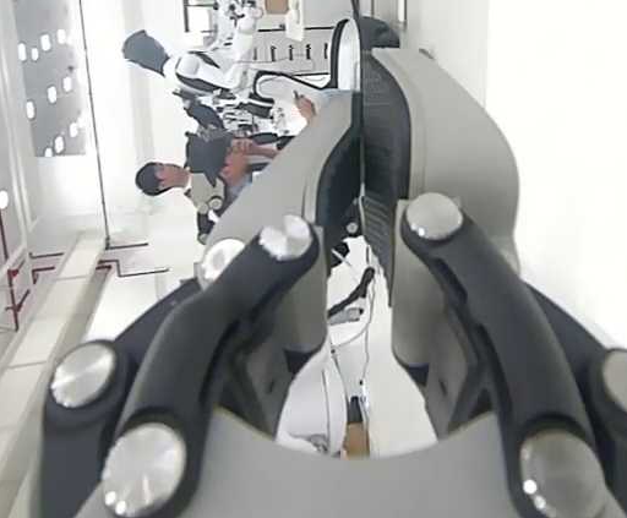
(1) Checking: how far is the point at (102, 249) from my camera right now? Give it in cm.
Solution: 725.6 cm, roughly.
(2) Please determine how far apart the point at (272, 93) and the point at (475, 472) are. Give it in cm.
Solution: Best guess: 315.0 cm.
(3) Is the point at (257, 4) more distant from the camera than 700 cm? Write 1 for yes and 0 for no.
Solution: 0
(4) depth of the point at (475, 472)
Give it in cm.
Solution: I'd estimate 6.9 cm.
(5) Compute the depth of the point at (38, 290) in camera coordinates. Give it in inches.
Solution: Its depth is about 277.4 in.
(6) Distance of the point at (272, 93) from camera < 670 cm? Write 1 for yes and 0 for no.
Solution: 1
